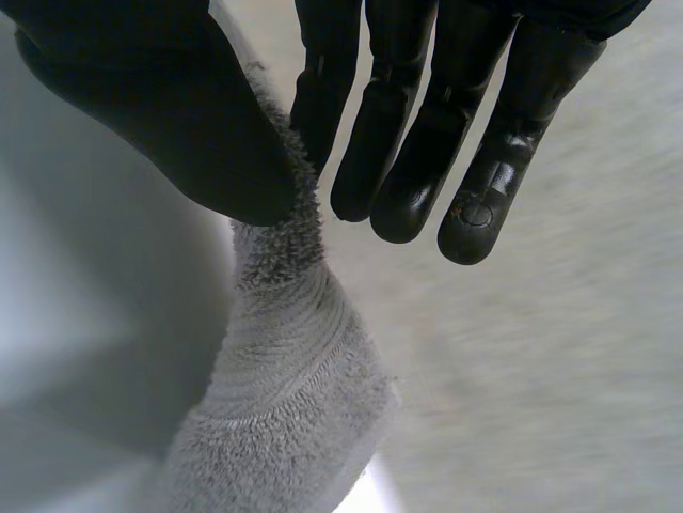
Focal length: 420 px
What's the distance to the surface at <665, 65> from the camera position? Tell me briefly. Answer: 517 millimeters from the camera.
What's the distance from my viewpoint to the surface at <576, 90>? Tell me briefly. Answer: It's about 549 millimeters away.
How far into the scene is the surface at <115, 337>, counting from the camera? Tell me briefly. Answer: Close to 332 millimeters.
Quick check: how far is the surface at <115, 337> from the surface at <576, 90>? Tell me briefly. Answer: Close to 607 millimeters.
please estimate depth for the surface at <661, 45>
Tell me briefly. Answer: Depth: 520 millimeters.
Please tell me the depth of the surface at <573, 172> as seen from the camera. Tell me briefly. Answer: 547 millimeters.
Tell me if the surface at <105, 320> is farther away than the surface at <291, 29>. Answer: No.
